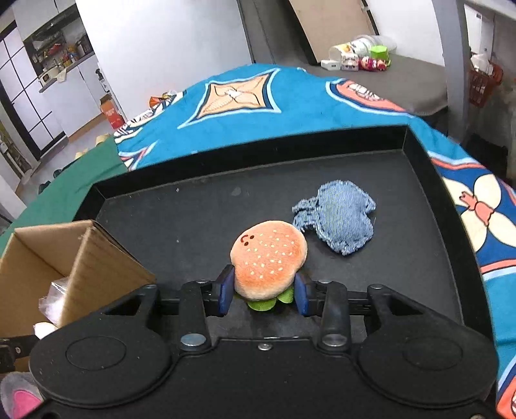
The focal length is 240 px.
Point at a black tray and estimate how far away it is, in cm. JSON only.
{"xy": [178, 214], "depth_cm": 24.2}
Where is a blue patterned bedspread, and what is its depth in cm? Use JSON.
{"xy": [253, 102], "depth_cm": 37.8}
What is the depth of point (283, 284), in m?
0.121
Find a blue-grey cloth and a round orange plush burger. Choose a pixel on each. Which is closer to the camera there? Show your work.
Blue-grey cloth: pixel (339, 210), depth ≈ 18.2 cm
Round orange plush burger: pixel (267, 255), depth ≈ 12.9 cm
Comparison: 12.9 < 18.2
Answer: round orange plush burger
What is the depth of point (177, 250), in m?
0.214
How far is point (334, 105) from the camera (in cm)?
31.3
